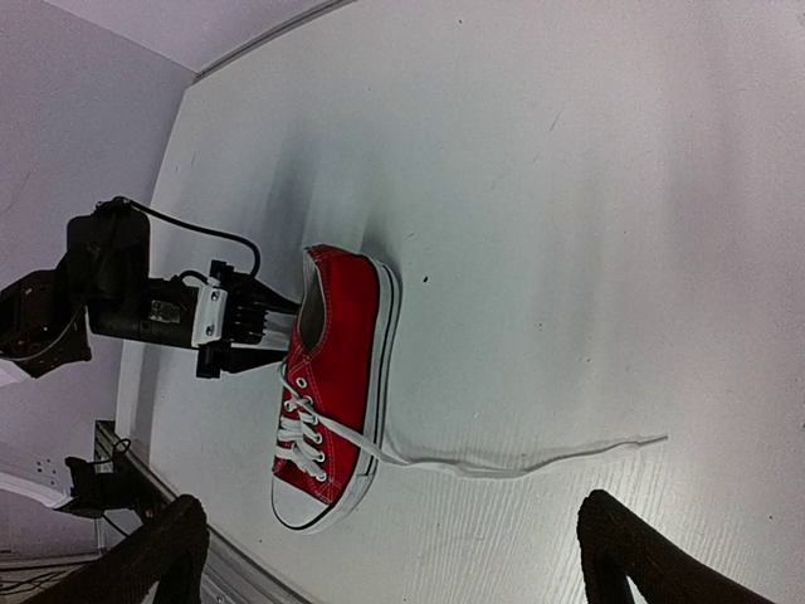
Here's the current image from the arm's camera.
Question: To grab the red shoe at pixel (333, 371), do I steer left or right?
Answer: To reach the red shoe at pixel (333, 371), the hand has to go left.

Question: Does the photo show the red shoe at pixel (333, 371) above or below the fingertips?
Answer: In the photo, the red shoe at pixel (333, 371) is above the fingertips.

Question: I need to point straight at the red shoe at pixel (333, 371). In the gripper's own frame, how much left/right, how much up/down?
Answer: Aligning the claw with the red shoe at pixel (333, 371) in gripper coordinates takes 4.6 centimeters to the left and 10.2 centimeters down.

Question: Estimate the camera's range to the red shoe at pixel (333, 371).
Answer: The image puts the red shoe at pixel (333, 371) at a depth of 32.1 centimeters.

